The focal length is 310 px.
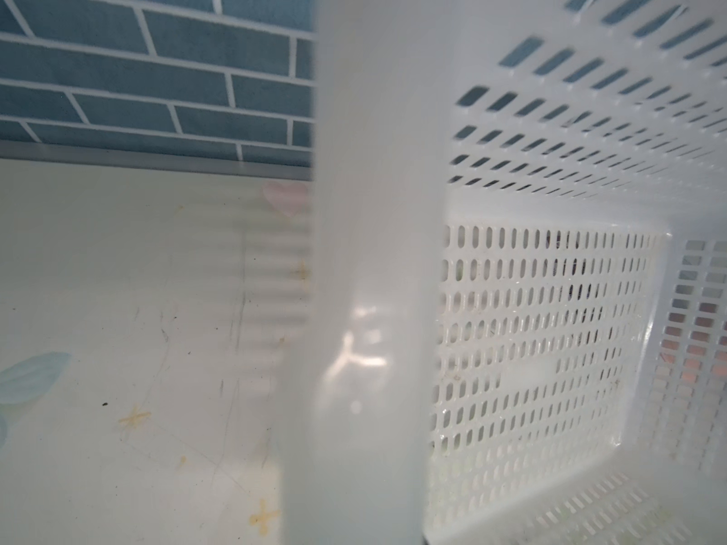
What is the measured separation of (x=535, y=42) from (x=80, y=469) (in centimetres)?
36.4

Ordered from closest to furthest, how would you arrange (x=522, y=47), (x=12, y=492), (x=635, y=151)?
(x=522, y=47)
(x=635, y=151)
(x=12, y=492)

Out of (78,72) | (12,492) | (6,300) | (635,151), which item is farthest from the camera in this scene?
(78,72)

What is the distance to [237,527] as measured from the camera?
0.774ft

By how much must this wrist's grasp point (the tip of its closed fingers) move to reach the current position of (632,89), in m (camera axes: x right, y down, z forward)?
(0.080, -0.105, 0.002)

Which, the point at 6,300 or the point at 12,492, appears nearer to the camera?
the point at 12,492

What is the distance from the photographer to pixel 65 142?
338mm

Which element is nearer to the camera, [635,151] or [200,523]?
[635,151]

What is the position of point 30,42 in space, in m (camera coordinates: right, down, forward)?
(-0.276, -0.179, 0.254)

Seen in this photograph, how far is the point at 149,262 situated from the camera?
301 millimetres

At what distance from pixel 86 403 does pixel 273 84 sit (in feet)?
1.047

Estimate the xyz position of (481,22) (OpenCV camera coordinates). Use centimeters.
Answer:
(2.6, -5.1, 7.1)

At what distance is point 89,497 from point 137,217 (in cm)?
23.9

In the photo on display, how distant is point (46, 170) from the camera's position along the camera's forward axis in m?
0.313

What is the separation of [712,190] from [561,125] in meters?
0.131

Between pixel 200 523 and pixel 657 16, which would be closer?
pixel 657 16

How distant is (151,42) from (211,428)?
0.318 meters

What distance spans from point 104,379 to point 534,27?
34.9cm

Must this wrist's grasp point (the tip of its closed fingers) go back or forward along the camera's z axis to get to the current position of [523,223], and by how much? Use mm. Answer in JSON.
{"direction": "forward", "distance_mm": 66}

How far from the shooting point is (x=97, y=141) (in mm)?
341

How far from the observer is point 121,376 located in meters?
0.257

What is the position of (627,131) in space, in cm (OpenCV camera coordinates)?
(9.0, -4.5, 11.0)

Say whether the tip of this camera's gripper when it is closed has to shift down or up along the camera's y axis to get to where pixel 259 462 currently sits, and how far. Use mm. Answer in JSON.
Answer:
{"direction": "down", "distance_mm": 101}

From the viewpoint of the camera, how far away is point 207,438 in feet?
0.835

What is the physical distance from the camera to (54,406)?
0.237 meters

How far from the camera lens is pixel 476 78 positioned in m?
0.083

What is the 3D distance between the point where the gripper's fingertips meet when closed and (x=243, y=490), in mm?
218
